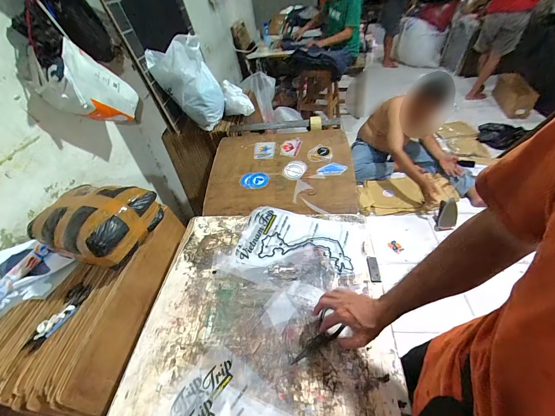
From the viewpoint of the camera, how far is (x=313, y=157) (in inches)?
43.20

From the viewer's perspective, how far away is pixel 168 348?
64.1cm

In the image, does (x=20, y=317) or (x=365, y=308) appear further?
(x=20, y=317)

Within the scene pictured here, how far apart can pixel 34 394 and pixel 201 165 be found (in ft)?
3.752

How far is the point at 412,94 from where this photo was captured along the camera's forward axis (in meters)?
1.709

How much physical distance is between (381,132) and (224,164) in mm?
1378

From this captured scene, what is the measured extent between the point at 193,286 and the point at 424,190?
5.899 feet

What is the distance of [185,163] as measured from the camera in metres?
1.535

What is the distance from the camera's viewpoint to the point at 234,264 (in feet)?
2.620

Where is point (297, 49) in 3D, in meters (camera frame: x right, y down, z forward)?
(0.181, -1.430, 2.443)

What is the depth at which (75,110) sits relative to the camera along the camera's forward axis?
981 mm

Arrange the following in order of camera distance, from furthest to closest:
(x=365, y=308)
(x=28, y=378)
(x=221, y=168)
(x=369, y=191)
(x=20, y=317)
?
(x=369, y=191), (x=221, y=168), (x=20, y=317), (x=28, y=378), (x=365, y=308)

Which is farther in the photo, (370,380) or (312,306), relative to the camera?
(312,306)

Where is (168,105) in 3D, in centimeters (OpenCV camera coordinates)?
(-52.0, -49.0, 129.5)

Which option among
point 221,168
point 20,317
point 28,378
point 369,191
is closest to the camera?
point 28,378

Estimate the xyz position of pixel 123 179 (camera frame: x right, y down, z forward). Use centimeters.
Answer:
(-77.2, -14.3, 136.3)

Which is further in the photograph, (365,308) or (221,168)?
(221,168)

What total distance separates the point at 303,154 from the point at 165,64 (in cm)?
74.3

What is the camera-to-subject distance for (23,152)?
92.3cm

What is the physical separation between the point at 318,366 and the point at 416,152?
200.3 cm

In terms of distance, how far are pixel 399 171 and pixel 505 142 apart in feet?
3.066

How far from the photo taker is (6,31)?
2.815 ft

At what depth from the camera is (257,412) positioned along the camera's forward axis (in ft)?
1.737
